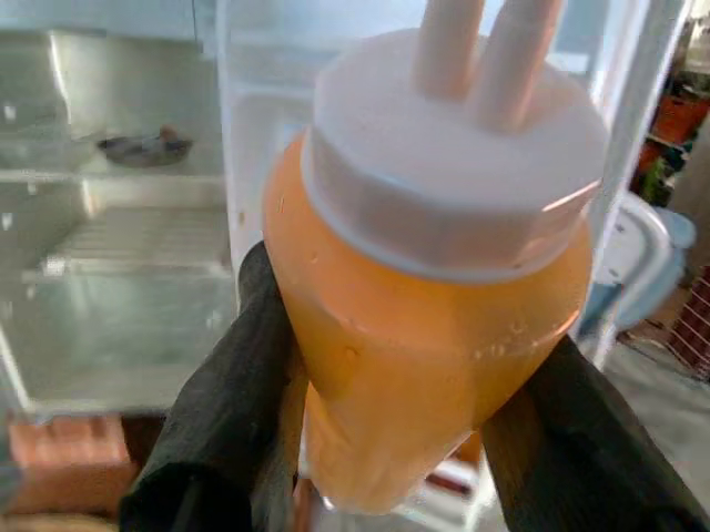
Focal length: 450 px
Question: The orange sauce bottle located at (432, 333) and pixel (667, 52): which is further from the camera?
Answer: pixel (667, 52)

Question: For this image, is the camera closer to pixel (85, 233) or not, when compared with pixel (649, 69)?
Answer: no

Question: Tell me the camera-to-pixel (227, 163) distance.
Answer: about 456 mm

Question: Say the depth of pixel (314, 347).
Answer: about 66 mm

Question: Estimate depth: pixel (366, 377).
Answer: about 63 mm

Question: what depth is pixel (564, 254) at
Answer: about 64 mm

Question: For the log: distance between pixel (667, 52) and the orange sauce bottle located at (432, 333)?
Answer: about 353 mm

